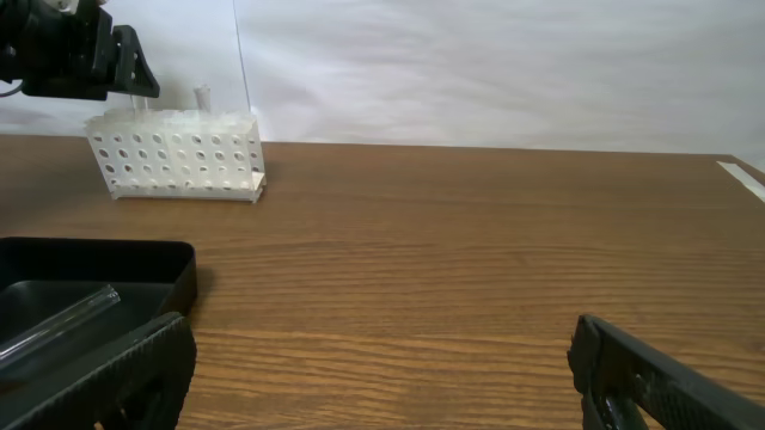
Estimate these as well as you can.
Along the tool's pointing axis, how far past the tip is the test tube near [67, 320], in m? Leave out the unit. 0.121
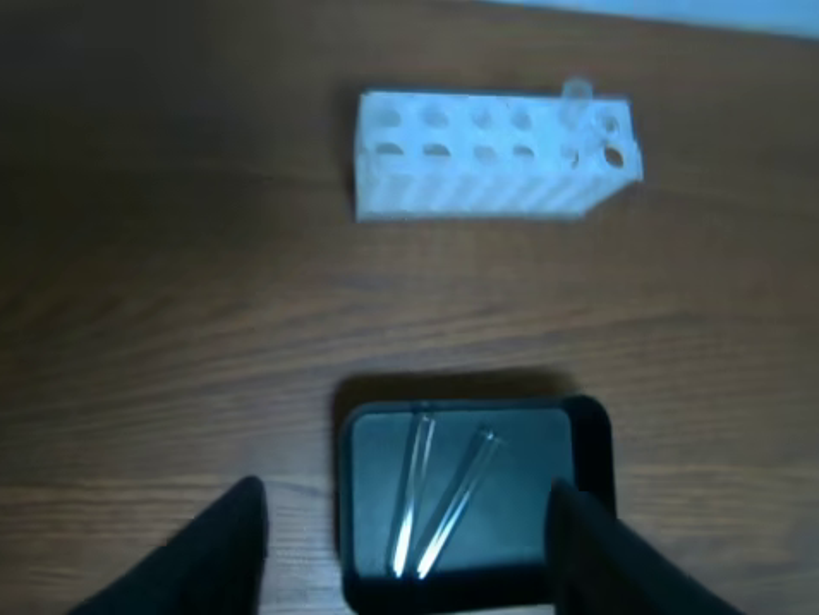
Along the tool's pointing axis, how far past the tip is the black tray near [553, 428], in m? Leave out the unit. 0.260
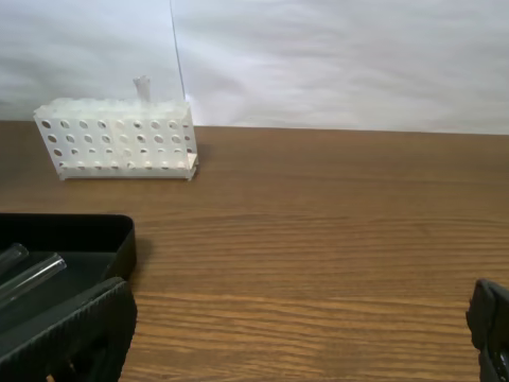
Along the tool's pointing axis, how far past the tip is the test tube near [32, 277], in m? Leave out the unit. 0.129
